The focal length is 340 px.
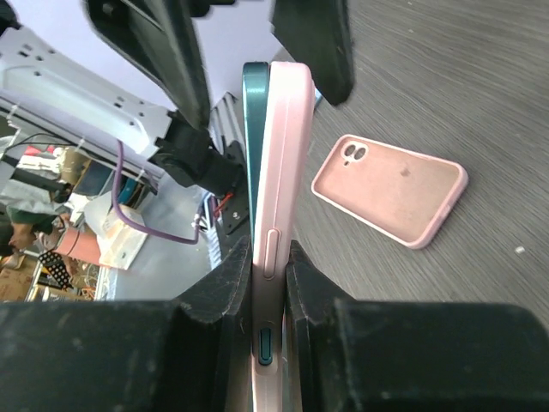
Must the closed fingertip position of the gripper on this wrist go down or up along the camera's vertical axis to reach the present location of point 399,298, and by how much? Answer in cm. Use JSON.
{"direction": "down", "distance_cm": 6.0}

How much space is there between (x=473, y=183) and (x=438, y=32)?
207 mm

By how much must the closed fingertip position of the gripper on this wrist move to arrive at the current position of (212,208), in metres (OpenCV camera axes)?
(-0.108, -0.014, 0.436)

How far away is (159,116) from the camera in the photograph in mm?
450

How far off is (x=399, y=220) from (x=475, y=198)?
65mm

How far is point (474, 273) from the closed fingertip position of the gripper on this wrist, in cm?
18.2

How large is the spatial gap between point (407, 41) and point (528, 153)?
0.226m

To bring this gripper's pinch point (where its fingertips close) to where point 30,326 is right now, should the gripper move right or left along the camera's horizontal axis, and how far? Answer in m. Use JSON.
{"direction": "left", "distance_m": 0.021}

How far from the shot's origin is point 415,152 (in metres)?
0.318

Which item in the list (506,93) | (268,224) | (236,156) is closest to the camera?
(268,224)

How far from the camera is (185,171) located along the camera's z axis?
474mm

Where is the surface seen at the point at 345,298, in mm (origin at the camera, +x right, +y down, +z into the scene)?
(17, 23, 83)

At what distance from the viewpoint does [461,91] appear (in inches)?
12.66

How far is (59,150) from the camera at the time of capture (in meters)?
0.855

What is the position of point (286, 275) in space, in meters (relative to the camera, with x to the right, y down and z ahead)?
(0.003, 0.021, 0.099)

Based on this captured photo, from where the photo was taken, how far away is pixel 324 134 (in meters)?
0.450

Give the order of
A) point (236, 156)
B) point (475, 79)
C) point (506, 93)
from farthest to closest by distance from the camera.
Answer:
point (236, 156), point (475, 79), point (506, 93)

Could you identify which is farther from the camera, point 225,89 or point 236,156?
point 225,89

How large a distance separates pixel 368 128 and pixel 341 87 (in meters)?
0.263

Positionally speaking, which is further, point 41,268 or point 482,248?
point 41,268

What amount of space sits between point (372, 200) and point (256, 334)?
0.835ft

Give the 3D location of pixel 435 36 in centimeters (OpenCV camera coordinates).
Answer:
(18.1, -19.2, 37.7)

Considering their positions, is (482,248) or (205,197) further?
(205,197)

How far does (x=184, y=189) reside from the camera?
725 mm

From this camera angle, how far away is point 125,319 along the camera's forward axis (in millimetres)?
33

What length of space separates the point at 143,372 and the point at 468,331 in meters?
0.031

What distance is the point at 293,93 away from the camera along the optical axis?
8.9cm
